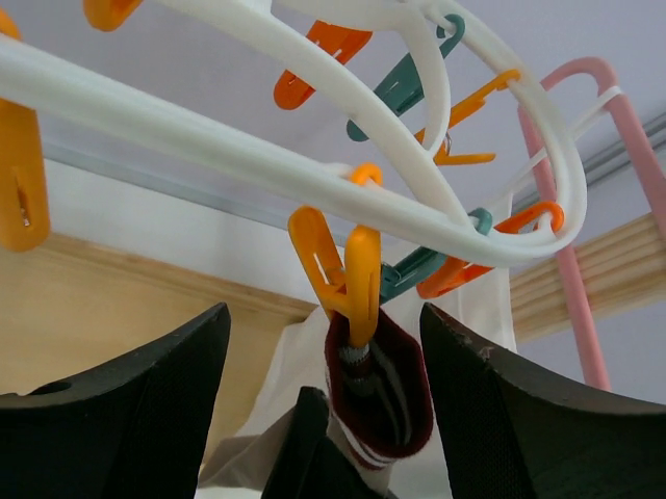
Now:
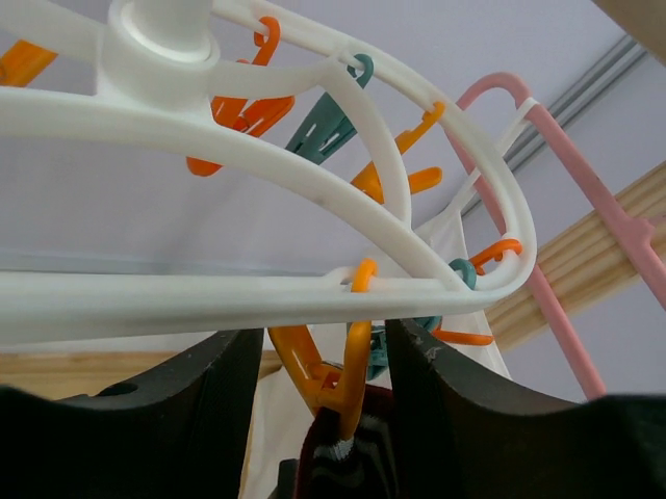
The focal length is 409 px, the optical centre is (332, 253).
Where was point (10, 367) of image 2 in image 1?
[78, 252]
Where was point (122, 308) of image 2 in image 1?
[139, 113]
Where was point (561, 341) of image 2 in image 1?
[578, 337]
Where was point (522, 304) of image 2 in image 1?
[550, 296]
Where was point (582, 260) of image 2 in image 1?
[623, 261]
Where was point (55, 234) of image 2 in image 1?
[138, 148]
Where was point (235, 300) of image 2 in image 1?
[235, 144]
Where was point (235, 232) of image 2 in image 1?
hidden
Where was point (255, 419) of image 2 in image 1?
[274, 359]
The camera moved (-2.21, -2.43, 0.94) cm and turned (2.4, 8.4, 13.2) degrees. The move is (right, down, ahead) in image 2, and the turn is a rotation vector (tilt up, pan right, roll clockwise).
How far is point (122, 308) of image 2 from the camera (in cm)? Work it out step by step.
In image 1: (139, 113)
Lens distortion: small
Without the rotation = (139, 113) rotated by (-2.4, -8.4, -13.2) degrees = (35, 178)
Shift in y = 178 - 308 = -130 px
Pixels from centre = 178 - 253 = -75 px
Depth = (focal length * move down - pixels from centre * move ahead) / shift = (409 * (-2.43) - (-75) * 0.94) / (-130) = (-993.87 - (-70.5)) / (-130) = -923.37 / (-130) = 7.1 cm
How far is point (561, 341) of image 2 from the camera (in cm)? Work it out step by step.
In image 1: (578, 337)
Lens distortion: small
Without the rotation = (578, 337) rotated by (-2.4, -8.4, -13.2) degrees = (517, 300)
Shift in x = 517 - 561 = -44 px
Pixels from centre = 517 - 332 = 185 px
Depth = (focal length * move right - pixels from centre * move ahead) / shift = (409 * (-2.21) - 185 * 0.94) / (-44) = (-903.89 - 173.9) / (-44) = -1077.79 / (-44) = 24.5 cm
